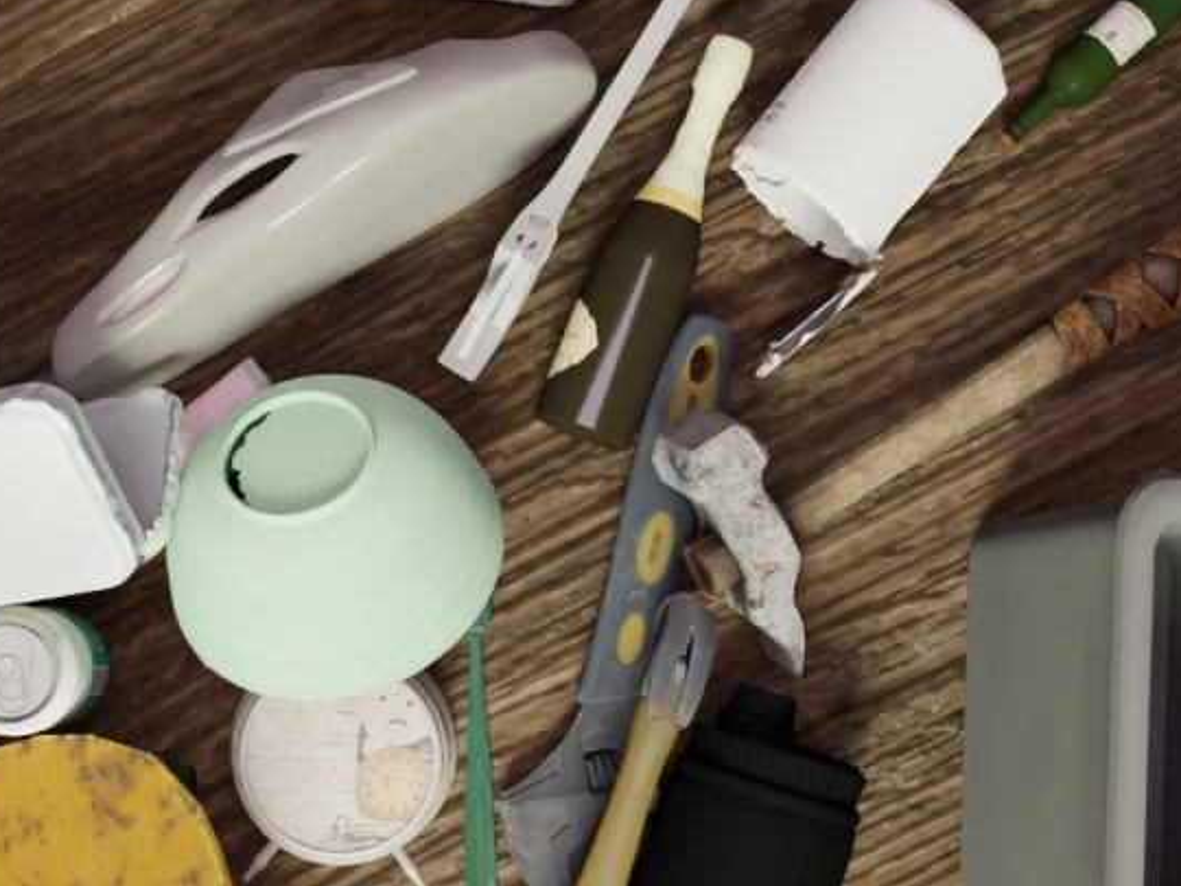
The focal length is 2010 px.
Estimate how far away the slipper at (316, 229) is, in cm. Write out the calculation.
Opposite edges: (49, 355), (580, 47)
True span across the line of sight ≈ 26.7 cm
Span in the image = √((580 − 49)² + (355 − 47)²) = 614 px
Distance = focal length × true span ÷ span in the image = 2010 × 26.7 ÷ 614 = 87.4 cm
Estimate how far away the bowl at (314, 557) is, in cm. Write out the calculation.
Opposite edges: (167, 539), (504, 536)
True span across the line of sight ≈ 14.3 cm
Span in the image = √((504 − 167)² + (539 − 536)²) = 337 px
Distance = focal length × true span ÷ span in the image = 2010 × 14.3 ÷ 337 = 85.3 cm
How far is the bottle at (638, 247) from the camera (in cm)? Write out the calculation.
Opposite edges: (743, 40), (578, 439)
True span across the line of sight ≈ 19.1 cm
Span in the image = √((743 − 578)² + (439 − 40)²) = 432 px
Distance = focal length × true span ÷ span in the image = 2010 × 19.1 ÷ 432 = 88.9 cm
